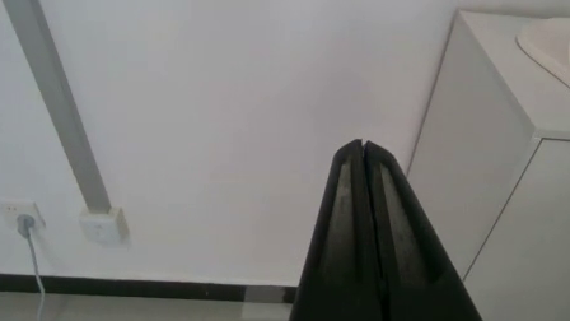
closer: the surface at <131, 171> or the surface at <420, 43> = The surface at <420, 43>.
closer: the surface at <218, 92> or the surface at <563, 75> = The surface at <563, 75>.
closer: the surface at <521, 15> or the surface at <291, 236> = The surface at <521, 15>.
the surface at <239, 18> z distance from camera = 60.8 centimeters.
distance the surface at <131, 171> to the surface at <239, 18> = 35.5 centimeters.
